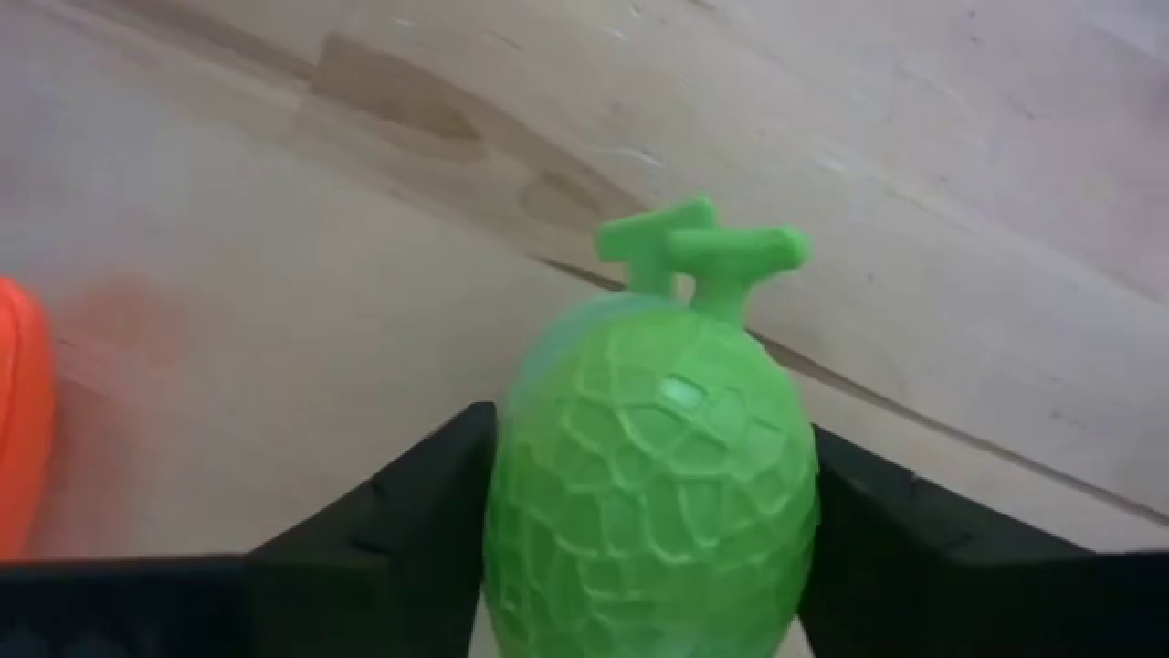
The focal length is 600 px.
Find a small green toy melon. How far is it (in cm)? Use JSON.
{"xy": [654, 512], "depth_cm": 7.0}
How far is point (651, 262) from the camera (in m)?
0.096
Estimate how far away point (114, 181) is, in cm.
10.5
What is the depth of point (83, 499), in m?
0.109
